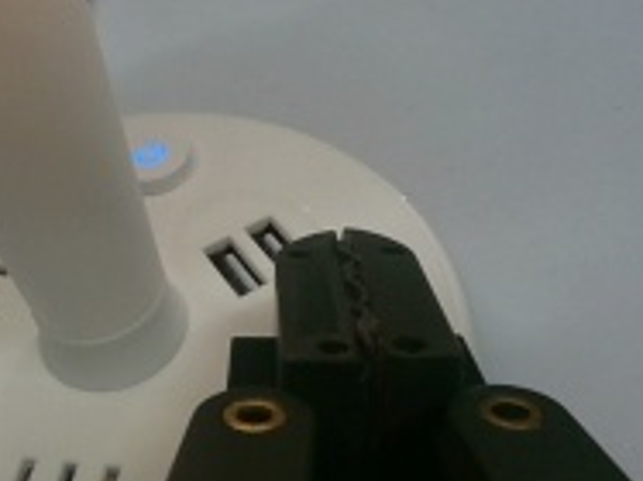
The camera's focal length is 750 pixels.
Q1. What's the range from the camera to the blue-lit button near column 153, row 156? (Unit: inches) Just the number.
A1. 6

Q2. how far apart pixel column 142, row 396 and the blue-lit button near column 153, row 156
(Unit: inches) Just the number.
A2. 2

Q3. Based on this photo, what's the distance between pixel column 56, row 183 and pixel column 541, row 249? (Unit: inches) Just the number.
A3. 5

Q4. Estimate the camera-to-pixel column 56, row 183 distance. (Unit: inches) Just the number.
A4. 3

